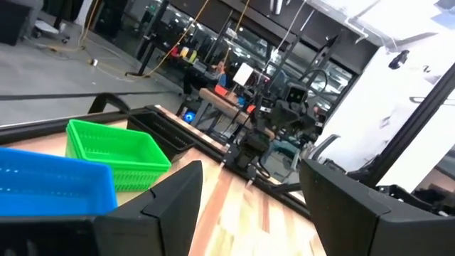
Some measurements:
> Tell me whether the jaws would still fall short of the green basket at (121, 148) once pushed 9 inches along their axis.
yes
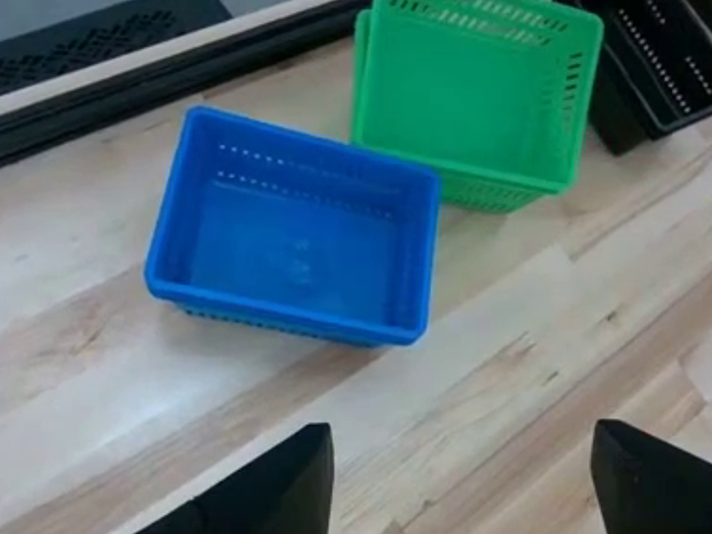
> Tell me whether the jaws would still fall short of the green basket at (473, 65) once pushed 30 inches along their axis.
no
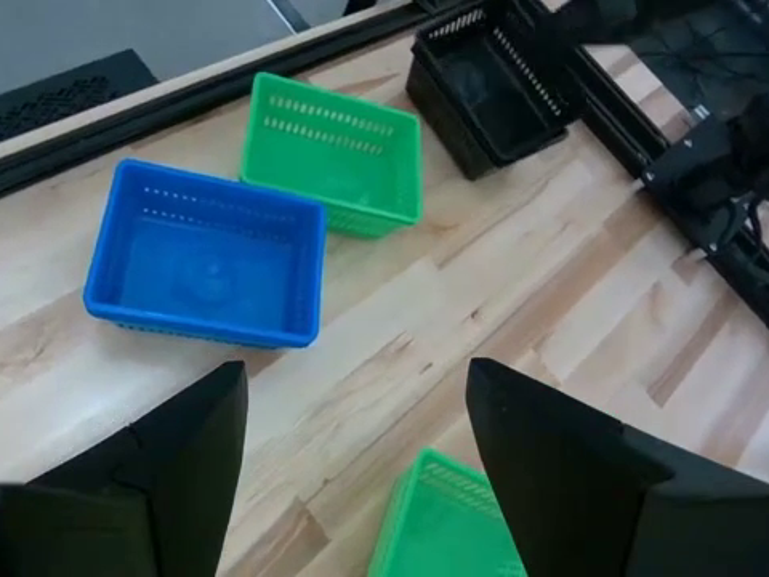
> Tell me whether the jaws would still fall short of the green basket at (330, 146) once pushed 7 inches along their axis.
yes
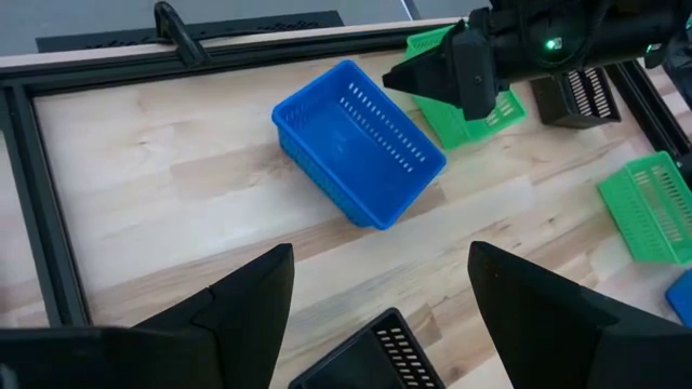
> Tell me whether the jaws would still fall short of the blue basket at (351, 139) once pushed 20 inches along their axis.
no
